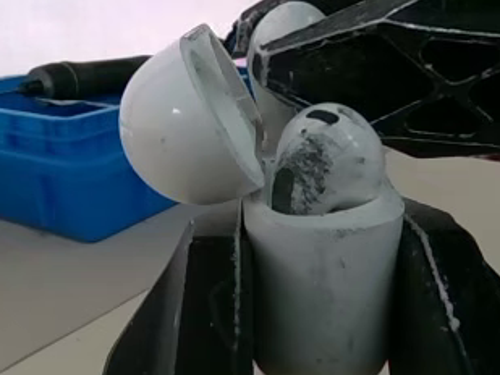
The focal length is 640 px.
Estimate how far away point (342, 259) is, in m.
0.07
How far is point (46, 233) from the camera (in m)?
0.43
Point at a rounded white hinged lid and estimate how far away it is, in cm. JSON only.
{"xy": [183, 123], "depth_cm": 7.0}
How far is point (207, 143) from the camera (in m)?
0.07
